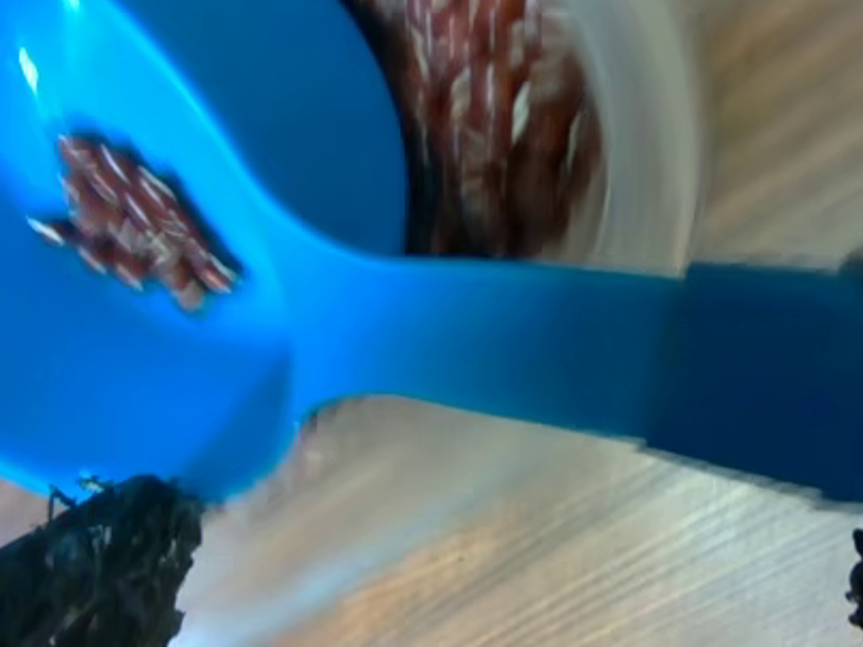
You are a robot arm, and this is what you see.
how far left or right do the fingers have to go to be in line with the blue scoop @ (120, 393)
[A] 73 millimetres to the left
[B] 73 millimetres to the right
[A]

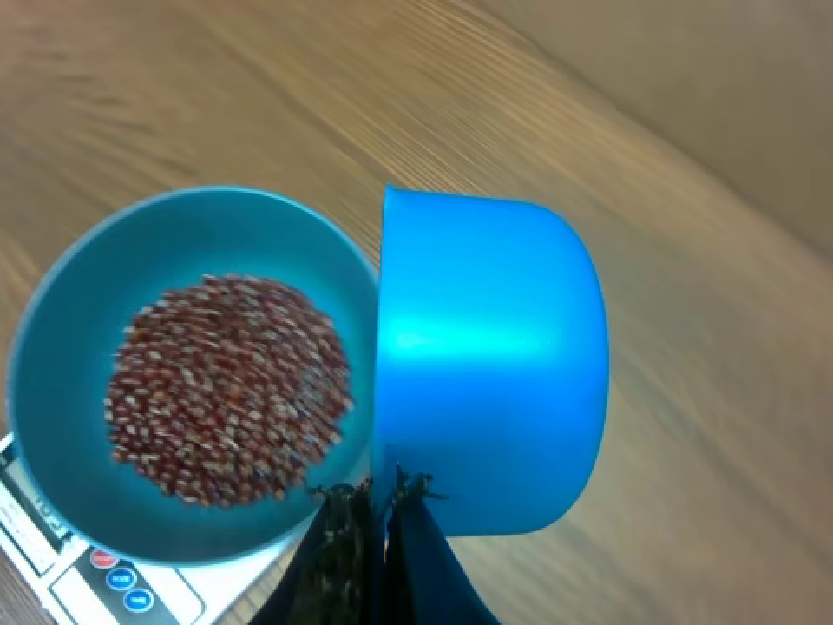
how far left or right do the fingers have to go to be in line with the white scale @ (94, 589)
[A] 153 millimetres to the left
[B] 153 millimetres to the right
[A]

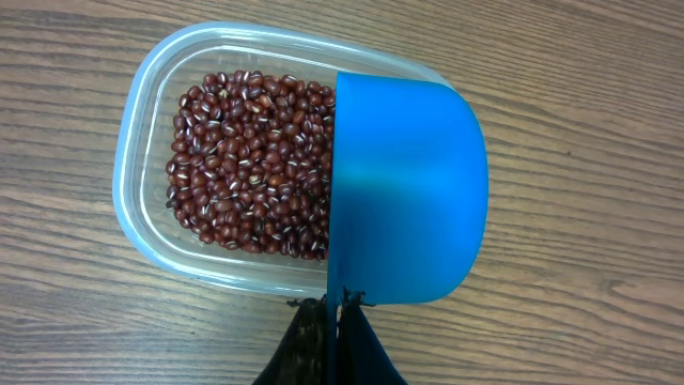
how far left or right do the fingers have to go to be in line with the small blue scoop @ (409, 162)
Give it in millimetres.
19 millimetres to the right

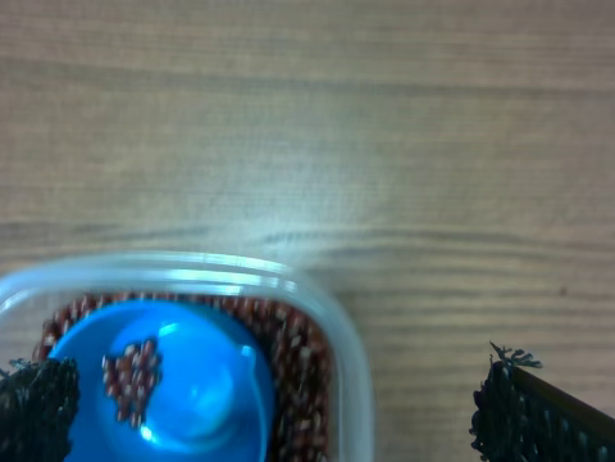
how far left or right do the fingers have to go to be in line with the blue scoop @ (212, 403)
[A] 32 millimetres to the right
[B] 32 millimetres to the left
[B]

